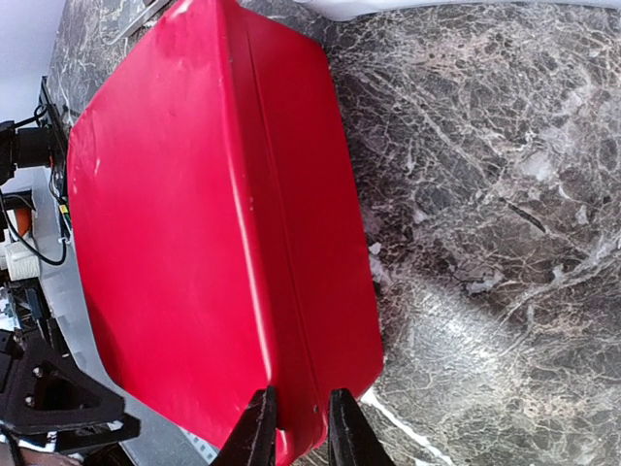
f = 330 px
Checking point (311, 390) against point (50, 369), the one with less depth is point (311, 390).
Point (174, 161) is at a depth of 10.7 centimetres.
From the viewpoint of this photo, point (178, 34) is 9.9 centimetres away.
The camera is separated from point (184, 366) by 12.4 centimetres.
